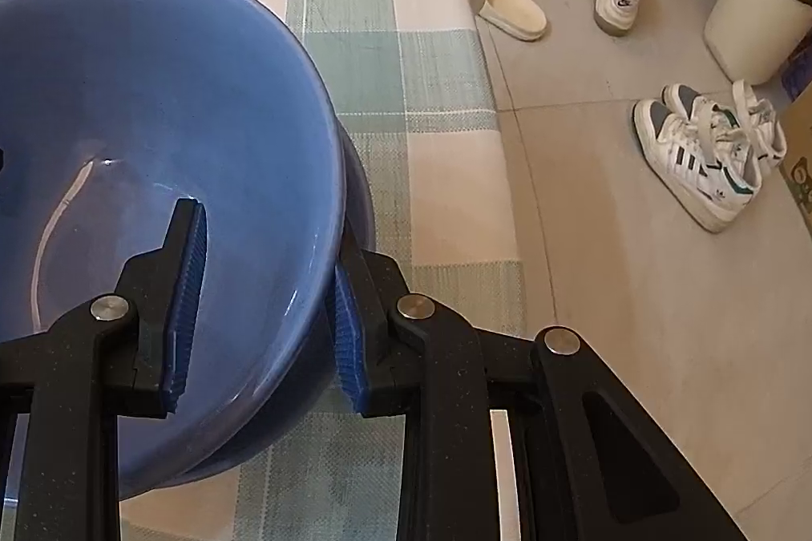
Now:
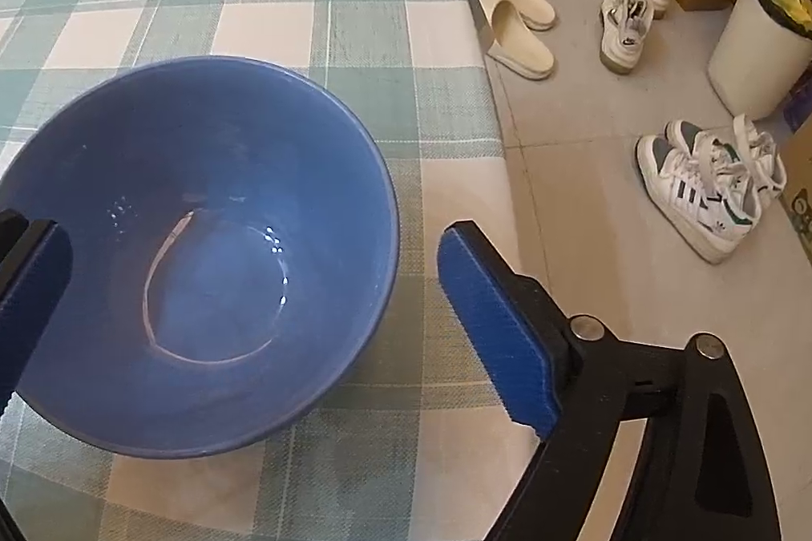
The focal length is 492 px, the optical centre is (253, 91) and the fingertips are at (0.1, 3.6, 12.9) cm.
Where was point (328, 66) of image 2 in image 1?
[304, 32]
